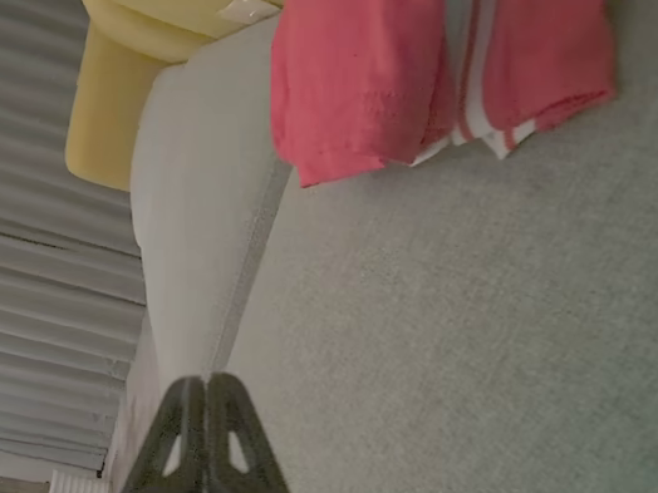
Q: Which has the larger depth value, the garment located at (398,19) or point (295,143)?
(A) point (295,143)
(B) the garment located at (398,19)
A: (A) point (295,143)
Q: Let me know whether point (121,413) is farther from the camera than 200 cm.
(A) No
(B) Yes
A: (B) Yes
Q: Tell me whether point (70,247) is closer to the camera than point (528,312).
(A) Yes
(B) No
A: (B) No
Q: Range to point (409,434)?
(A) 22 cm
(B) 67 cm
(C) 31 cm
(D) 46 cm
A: (A) 22 cm
